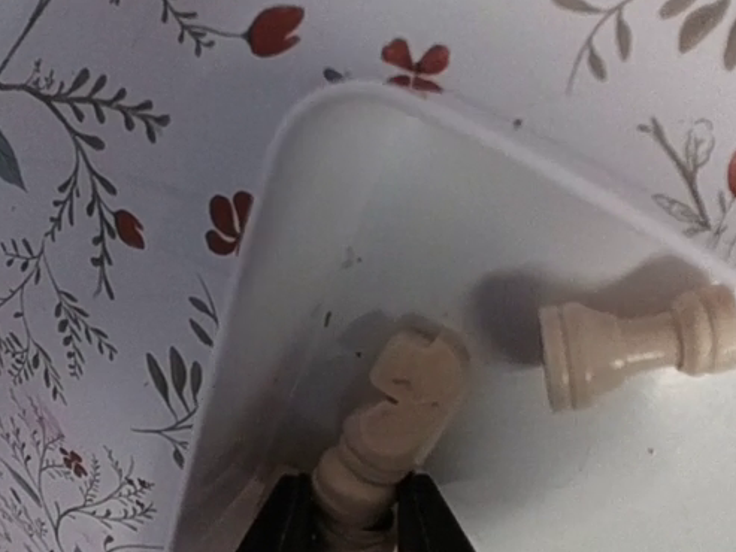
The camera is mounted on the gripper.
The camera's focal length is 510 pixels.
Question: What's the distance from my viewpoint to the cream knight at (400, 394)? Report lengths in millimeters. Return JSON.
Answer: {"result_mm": 85}

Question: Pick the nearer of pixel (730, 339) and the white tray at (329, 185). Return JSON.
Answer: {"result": "pixel (730, 339)"}

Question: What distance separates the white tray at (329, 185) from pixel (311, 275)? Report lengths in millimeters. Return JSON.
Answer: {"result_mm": 18}

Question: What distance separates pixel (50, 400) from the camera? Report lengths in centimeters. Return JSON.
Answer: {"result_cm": 14.8}

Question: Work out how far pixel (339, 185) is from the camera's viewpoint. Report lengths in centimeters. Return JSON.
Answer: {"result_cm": 8.7}

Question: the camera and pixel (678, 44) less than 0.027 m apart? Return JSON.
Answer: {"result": false}

